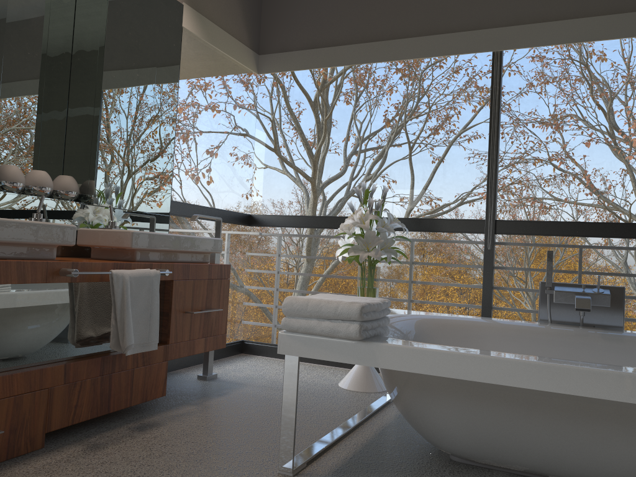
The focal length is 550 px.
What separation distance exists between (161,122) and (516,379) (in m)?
2.51

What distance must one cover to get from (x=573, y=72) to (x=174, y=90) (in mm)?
3921

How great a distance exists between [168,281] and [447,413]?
1.49 metres

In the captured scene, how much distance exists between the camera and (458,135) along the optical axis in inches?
582

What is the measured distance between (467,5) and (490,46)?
336 millimetres

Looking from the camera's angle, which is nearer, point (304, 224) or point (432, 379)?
point (432, 379)

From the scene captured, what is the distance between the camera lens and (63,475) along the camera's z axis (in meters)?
1.85

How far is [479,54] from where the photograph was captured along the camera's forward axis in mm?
5937

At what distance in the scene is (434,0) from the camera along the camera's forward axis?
3783 millimetres

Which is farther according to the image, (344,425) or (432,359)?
(344,425)

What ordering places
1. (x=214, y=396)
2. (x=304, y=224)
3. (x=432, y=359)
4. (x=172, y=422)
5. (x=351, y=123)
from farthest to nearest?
(x=351, y=123)
(x=304, y=224)
(x=214, y=396)
(x=172, y=422)
(x=432, y=359)

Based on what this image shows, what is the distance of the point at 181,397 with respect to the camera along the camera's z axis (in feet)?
9.51

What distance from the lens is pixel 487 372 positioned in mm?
1698

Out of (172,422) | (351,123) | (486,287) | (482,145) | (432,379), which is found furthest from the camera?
(351,123)

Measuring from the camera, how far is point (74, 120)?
293 cm

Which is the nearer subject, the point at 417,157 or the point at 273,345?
the point at 273,345

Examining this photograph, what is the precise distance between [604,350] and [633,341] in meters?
0.13

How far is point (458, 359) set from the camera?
1.74 meters

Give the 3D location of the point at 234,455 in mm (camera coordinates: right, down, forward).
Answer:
(-321, 856, 2118)

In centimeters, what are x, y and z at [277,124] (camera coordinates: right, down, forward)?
(-145, -392, 1992)

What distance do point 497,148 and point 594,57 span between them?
2577 millimetres

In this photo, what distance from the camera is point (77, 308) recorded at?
2265 millimetres

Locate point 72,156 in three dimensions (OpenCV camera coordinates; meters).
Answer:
(-1.30, -0.40, 2.91)
